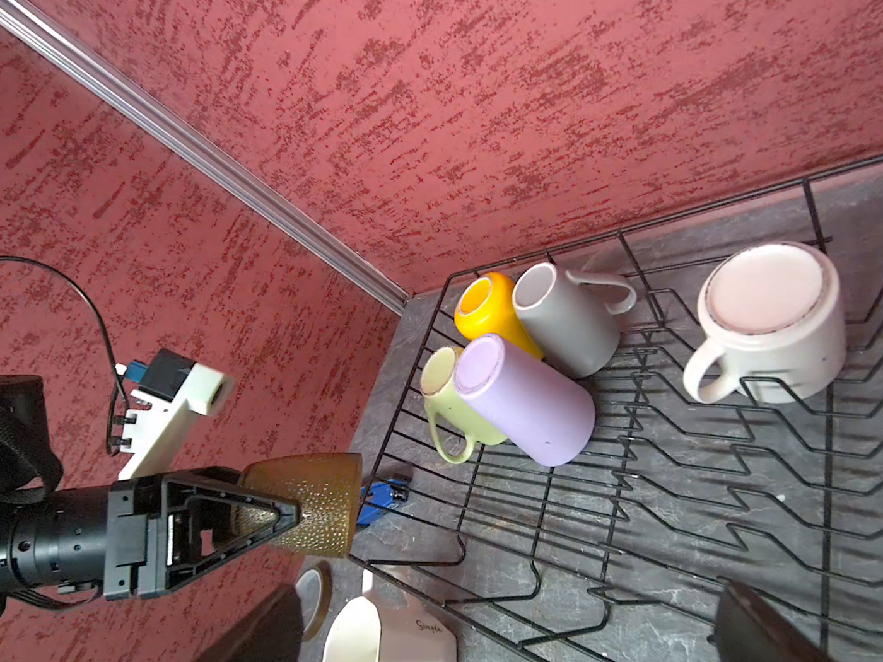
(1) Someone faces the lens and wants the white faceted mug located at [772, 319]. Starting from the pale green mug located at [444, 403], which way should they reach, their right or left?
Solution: left
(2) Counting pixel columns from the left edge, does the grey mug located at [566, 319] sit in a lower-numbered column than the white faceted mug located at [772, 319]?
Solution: yes
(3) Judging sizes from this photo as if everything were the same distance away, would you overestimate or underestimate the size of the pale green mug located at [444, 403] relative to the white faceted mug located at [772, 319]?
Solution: underestimate
